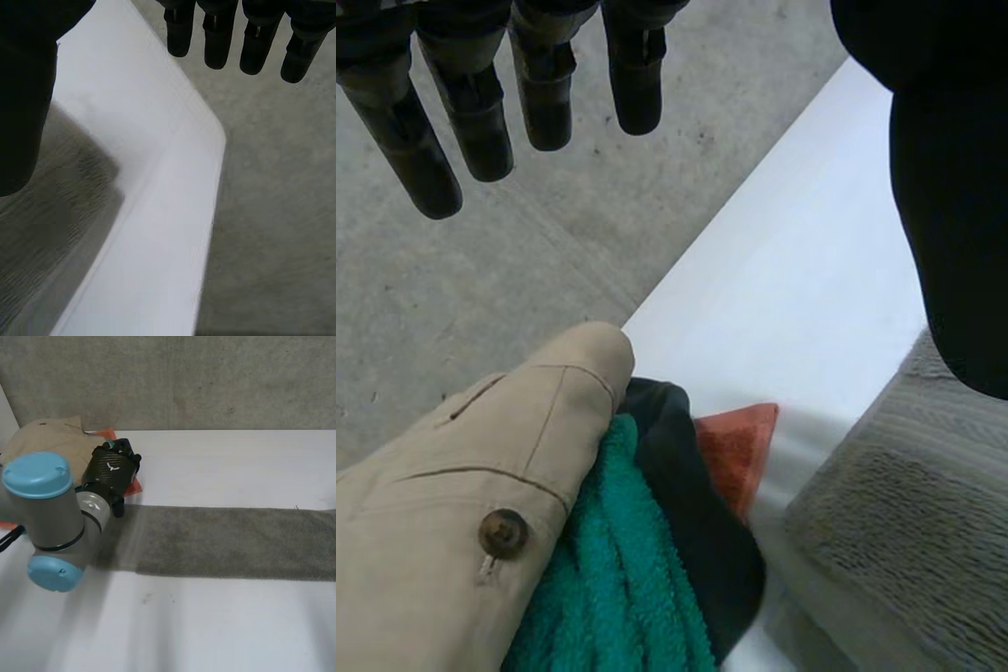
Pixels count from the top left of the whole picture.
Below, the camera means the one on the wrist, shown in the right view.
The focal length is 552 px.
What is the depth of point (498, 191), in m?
0.575
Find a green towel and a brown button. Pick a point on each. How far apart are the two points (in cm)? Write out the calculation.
Green towel: pixel (612, 574), depth ≈ 19.2 cm
Brown button: pixel (502, 532), depth ≈ 17.3 cm
Gap in the image plane ≈ 4.0 cm
Depth gap = 19.2 - 17.3 = 1.9 cm
Straight-line distance = sqrt(gap in the image plane^2 + depth gap^2) = sqrt(4.0^2 + 1.9^2) = 4.4 cm
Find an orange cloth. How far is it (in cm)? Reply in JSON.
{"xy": [739, 446], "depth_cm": 29.4}
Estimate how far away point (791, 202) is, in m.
0.500
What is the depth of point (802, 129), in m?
0.651
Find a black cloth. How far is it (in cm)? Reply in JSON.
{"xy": [694, 505], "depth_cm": 21.7}
